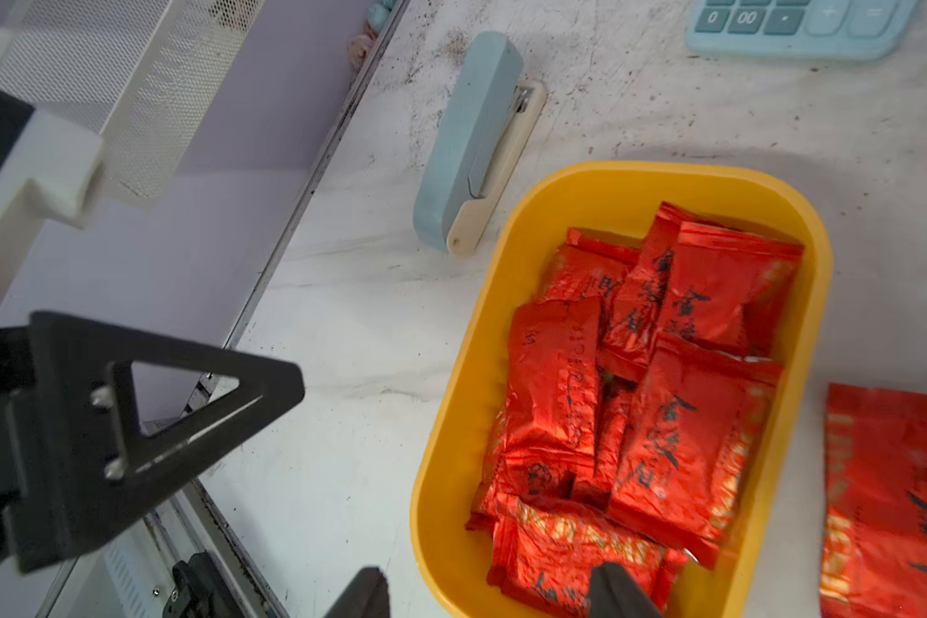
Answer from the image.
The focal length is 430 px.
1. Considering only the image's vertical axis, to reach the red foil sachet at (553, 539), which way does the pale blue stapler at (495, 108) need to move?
Down
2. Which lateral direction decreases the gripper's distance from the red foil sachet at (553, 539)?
Right
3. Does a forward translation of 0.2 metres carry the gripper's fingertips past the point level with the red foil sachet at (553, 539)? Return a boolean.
True
